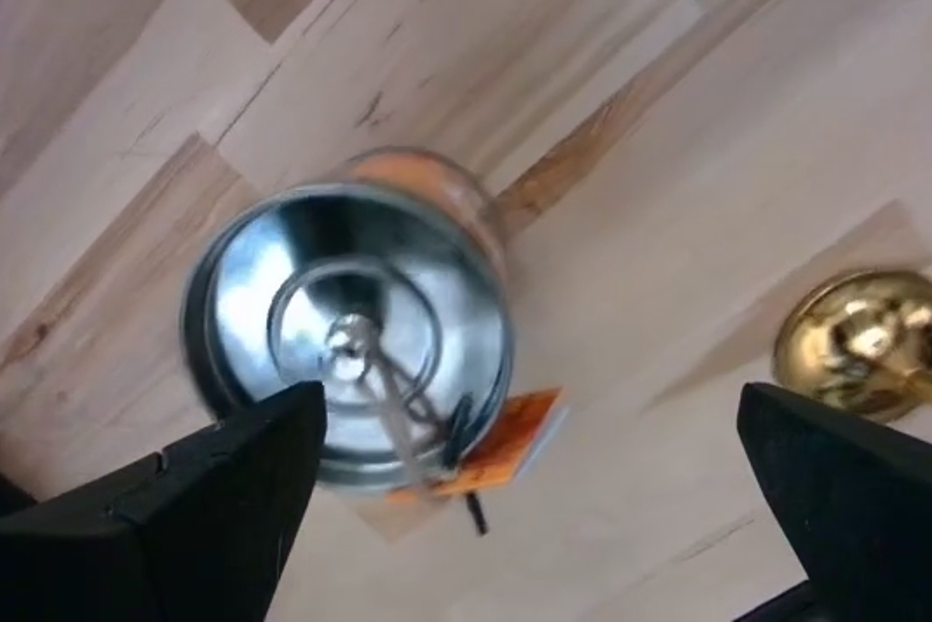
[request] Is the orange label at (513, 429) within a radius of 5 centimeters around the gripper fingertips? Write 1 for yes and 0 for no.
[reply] 1
